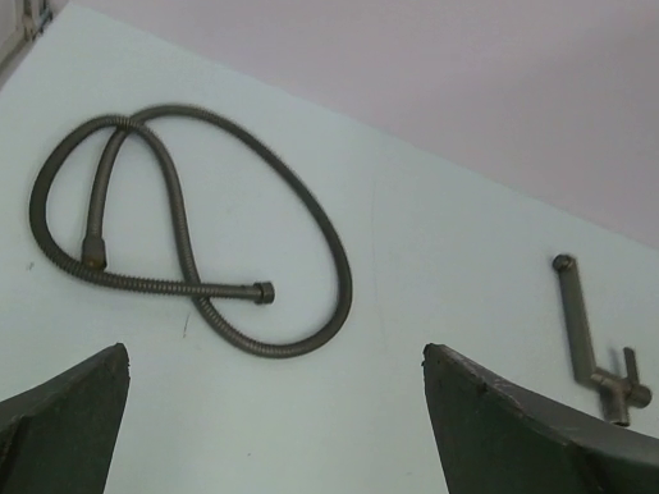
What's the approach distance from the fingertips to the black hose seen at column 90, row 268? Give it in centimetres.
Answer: Approx. 20.5 centimetres
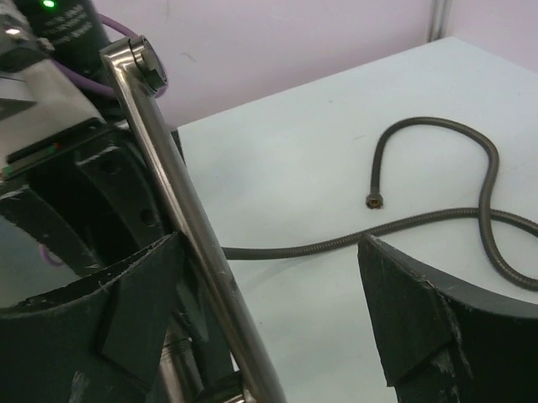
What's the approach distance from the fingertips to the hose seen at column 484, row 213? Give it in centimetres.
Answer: Approx. 17.2 centimetres
